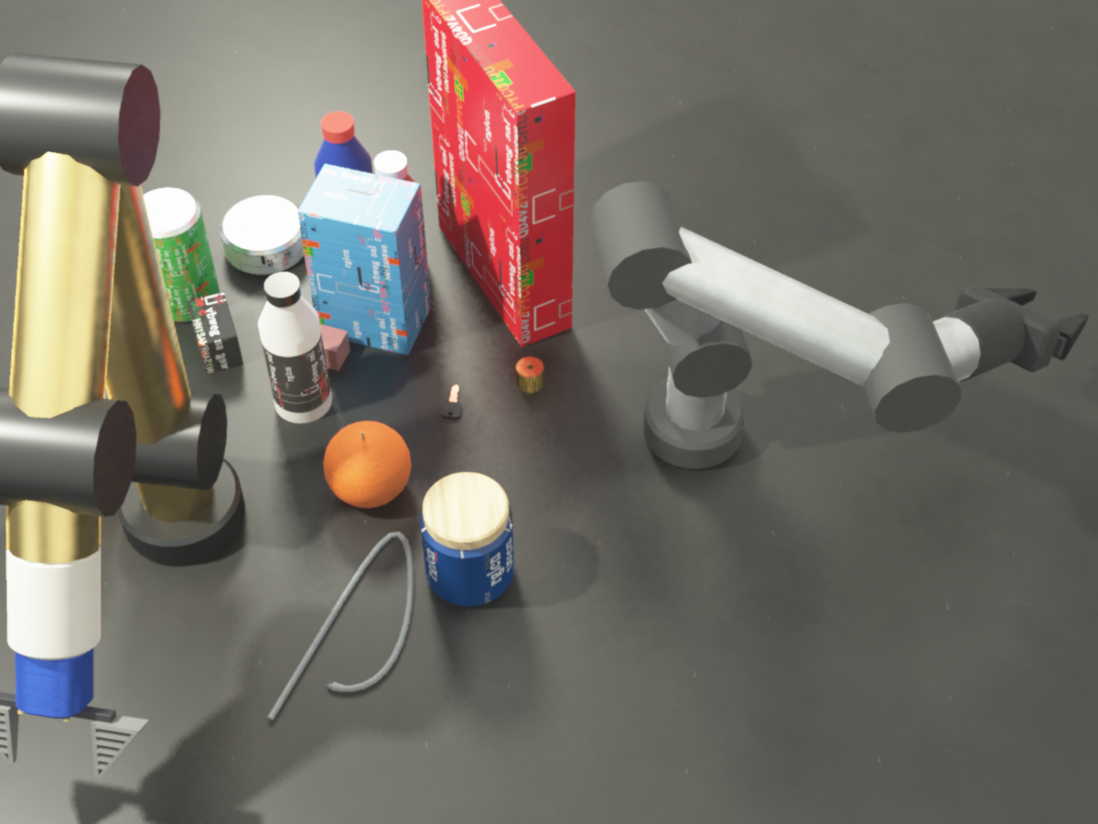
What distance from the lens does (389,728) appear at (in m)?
1.30

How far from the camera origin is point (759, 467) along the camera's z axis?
4.792ft

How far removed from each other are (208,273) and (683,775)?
66.1 centimetres

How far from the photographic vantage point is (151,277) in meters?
1.19

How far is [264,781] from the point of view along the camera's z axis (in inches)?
49.87

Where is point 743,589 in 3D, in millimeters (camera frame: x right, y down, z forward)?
(166, 151, 1379)

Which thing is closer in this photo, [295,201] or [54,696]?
[54,696]

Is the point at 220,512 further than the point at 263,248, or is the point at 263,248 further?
the point at 263,248

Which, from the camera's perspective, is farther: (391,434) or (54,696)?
(391,434)

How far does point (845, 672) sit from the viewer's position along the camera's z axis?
132.7cm

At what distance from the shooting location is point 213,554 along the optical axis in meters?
1.40

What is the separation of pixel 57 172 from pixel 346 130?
18.33 inches

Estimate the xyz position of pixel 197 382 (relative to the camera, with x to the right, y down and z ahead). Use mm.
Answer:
(-332, -28, 1525)

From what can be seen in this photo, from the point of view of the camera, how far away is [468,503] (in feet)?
4.32

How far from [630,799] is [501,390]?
429mm

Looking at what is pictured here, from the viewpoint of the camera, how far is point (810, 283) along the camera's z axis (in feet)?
5.27

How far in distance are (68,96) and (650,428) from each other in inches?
23.91
